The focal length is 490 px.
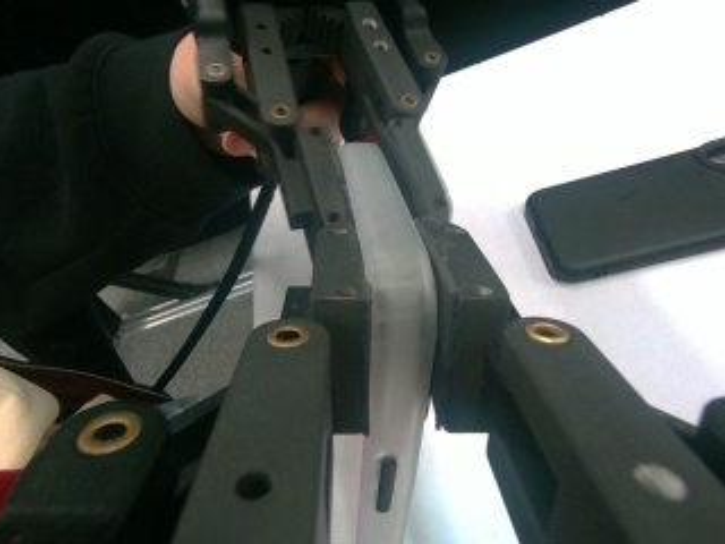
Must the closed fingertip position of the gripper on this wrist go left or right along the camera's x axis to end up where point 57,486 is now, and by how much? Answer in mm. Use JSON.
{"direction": "left", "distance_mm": 38}

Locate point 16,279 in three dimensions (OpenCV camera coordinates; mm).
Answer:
(-214, 5, 298)

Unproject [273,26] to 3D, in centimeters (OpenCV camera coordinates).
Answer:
(-2.9, -8.0, 15.9)

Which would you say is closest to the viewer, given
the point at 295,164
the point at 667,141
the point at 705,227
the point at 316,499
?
the point at 316,499

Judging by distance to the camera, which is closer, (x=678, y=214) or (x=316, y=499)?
(x=316, y=499)

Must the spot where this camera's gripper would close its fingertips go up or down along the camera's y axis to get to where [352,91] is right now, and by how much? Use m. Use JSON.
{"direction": "up", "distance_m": 0.071}

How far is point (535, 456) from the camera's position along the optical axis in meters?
0.065

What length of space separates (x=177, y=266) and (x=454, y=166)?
1.217 meters

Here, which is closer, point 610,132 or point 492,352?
point 492,352

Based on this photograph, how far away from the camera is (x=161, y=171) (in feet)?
0.858

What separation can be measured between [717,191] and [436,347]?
272 mm

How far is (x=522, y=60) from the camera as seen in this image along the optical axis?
0.469m

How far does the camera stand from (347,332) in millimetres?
77

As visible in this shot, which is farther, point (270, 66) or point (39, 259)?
point (39, 259)

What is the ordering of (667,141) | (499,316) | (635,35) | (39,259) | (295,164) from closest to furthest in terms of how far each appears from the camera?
(499,316) → (295,164) → (39,259) → (667,141) → (635,35)

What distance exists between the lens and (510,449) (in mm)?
72

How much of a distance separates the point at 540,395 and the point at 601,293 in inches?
9.12

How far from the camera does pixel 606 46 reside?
437 millimetres

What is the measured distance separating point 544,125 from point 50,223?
0.350 meters

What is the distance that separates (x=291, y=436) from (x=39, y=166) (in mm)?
287

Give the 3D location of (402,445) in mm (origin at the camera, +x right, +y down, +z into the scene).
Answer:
(7, 33, 93)

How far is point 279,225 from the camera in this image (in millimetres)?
406

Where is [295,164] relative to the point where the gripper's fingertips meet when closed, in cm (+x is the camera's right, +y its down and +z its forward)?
(-2.5, -3.6, 2.2)

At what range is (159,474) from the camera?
0.184ft

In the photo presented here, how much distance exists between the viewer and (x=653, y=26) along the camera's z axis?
435 mm

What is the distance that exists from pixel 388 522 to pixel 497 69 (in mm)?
457

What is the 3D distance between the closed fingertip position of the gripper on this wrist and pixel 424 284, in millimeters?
29
